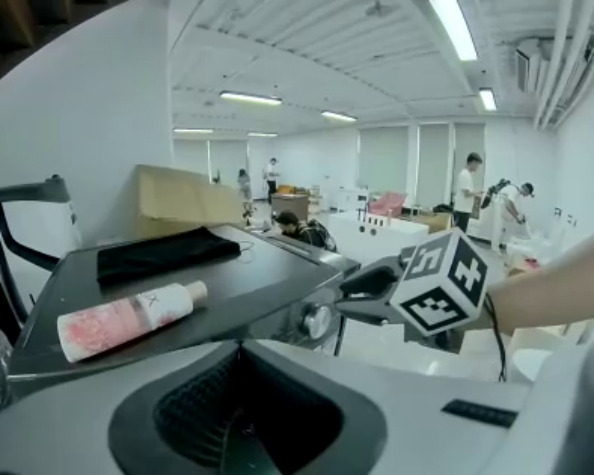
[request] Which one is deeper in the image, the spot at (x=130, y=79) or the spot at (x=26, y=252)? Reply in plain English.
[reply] The spot at (x=130, y=79) is further.
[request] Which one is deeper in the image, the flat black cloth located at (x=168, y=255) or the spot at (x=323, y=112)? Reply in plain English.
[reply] The spot at (x=323, y=112) is further.
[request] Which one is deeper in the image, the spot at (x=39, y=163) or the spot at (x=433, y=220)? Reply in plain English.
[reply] The spot at (x=433, y=220) is further.
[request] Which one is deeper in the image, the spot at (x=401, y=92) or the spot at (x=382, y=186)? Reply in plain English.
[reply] The spot at (x=382, y=186) is further.
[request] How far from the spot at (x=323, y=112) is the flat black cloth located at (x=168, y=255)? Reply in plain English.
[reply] They're about 5.16 metres apart.
